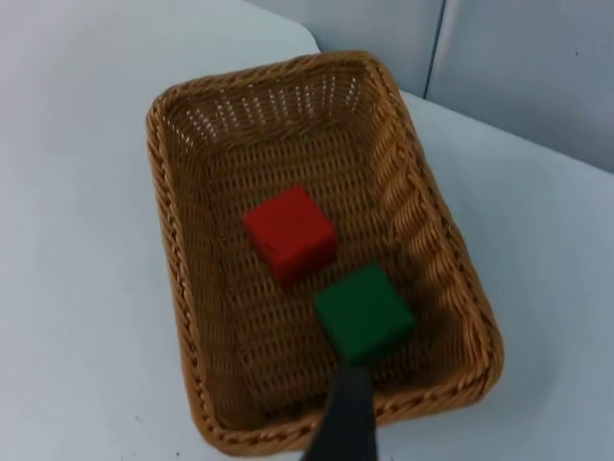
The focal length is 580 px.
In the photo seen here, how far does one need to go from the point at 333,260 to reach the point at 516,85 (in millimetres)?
221

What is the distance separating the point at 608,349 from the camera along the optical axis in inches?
16.57

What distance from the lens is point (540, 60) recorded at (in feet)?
1.521

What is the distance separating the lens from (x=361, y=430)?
8.9cm

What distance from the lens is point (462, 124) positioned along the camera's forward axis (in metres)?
0.514

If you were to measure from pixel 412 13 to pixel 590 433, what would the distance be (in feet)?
1.147

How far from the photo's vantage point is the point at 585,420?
400 mm

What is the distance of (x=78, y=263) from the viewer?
473mm

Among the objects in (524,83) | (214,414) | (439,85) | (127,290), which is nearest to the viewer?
(214,414)

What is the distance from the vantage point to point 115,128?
0.531 meters

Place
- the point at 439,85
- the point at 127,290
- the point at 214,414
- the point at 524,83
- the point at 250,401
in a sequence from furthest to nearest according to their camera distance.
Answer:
the point at 439,85, the point at 524,83, the point at 127,290, the point at 250,401, the point at 214,414

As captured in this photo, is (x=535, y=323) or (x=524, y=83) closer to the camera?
(x=535, y=323)

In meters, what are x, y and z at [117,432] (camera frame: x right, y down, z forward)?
(-0.131, 0.129, 0.411)

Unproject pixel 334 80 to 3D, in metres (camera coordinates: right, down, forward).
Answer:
(0.023, -0.136, 0.476)

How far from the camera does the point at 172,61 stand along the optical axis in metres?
0.563

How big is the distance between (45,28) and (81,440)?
41.0 centimetres

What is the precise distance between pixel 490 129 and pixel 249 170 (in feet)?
0.693

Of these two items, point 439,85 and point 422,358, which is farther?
point 439,85

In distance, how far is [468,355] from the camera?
0.367 m

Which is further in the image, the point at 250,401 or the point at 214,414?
the point at 250,401

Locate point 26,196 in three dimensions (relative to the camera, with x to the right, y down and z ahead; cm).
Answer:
(-23.8, -4.3, 50.3)

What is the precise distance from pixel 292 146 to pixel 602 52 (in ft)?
0.801

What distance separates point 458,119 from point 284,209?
0.659 feet
